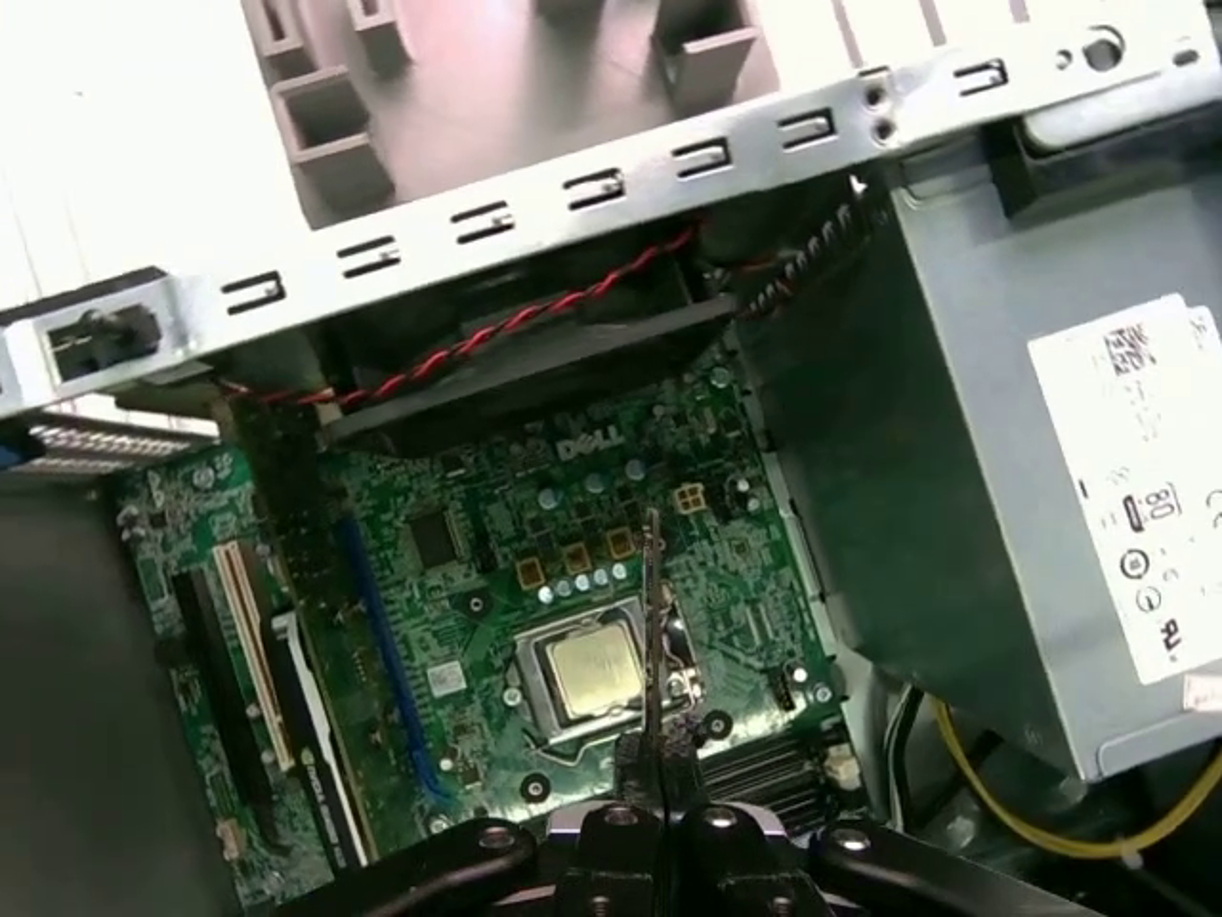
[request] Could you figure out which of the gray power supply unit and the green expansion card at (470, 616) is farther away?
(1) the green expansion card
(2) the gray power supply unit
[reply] (1)
